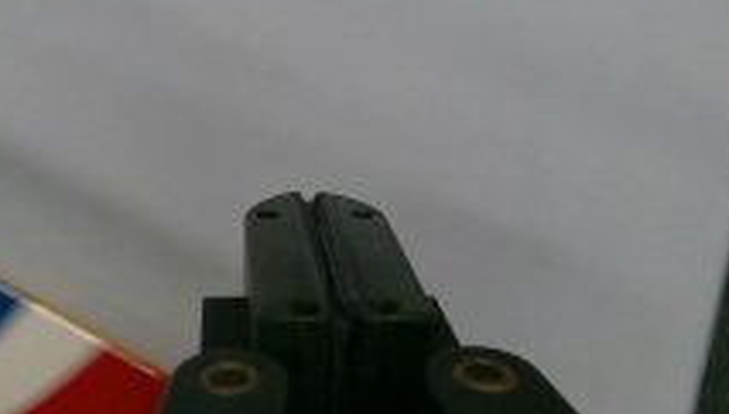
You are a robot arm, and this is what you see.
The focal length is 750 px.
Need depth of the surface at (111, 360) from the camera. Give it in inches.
5.6in
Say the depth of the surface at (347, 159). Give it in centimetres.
17.2cm
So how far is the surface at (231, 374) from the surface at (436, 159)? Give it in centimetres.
11.9cm
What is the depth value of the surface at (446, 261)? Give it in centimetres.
17.6cm
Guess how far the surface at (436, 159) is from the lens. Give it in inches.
7.1in
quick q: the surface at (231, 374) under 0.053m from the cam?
no
